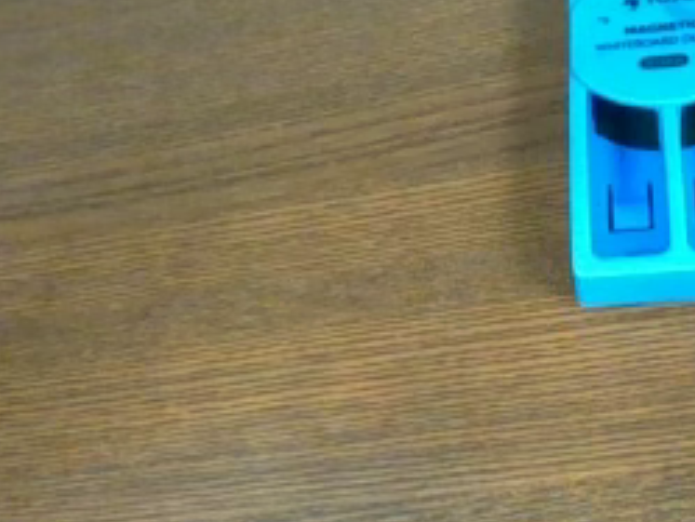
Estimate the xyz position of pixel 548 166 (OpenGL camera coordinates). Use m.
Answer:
(0.058, 0.027, -0.255)

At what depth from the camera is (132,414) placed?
25.2 centimetres

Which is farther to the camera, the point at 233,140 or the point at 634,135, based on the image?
the point at 233,140

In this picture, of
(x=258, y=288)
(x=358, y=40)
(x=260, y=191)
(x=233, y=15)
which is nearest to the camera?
(x=258, y=288)

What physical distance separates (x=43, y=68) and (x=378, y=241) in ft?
0.517

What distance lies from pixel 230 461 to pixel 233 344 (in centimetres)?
3.4

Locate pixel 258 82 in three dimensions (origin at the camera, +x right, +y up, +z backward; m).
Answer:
(-0.028, 0.058, -0.310)

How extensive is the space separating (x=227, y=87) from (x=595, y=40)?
12.8 centimetres

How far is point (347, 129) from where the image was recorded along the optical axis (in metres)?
0.286

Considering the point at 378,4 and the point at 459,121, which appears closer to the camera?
the point at 459,121

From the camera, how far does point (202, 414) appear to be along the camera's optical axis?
0.245 metres

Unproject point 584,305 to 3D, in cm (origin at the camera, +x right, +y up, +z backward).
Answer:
(6.0, -1.1, -22.2)

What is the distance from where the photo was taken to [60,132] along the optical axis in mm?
325

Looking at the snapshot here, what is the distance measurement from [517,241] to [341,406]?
0.212 feet

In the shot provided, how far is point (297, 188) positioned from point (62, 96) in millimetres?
105

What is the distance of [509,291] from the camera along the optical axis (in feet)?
0.776

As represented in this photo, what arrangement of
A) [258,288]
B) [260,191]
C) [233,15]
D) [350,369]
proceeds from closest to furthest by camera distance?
[350,369], [258,288], [260,191], [233,15]

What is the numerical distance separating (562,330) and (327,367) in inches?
2.44

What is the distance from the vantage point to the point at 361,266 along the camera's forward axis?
256mm

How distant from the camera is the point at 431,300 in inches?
9.56

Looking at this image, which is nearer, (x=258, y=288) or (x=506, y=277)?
(x=506, y=277)

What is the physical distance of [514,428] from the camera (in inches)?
8.46

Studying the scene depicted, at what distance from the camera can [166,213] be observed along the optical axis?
28.9 cm
